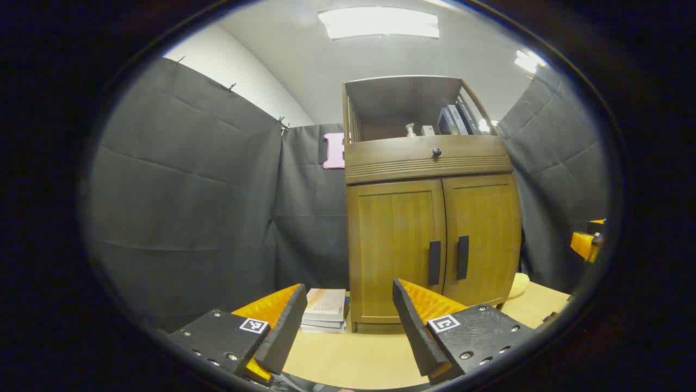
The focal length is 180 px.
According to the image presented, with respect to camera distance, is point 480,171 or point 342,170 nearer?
point 480,171

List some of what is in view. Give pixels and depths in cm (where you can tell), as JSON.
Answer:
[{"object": "wooden double-door shoe cabinet", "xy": [429, 239], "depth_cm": 44.9}, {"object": "round knob", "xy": [436, 152], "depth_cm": 46.8}, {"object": "table", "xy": [353, 354]}]

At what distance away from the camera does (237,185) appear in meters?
0.935

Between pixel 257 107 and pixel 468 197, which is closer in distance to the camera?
pixel 468 197

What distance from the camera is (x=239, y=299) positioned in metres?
0.721

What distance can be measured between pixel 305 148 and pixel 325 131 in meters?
0.256

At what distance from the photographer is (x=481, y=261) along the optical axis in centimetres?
38.2

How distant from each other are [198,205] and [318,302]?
2.680 feet

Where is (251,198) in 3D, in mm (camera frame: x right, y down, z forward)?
(-621, -6, 1017)

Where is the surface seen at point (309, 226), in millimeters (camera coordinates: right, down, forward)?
(-261, 218, 1179)

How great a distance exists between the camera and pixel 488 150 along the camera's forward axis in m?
0.418

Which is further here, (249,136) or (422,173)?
(249,136)

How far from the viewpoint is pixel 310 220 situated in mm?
1190

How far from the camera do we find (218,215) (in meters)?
0.772

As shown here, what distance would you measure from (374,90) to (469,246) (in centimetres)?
91.7

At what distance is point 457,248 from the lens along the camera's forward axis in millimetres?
416

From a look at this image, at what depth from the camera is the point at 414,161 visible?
49.9cm

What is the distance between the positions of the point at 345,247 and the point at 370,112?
1007 mm
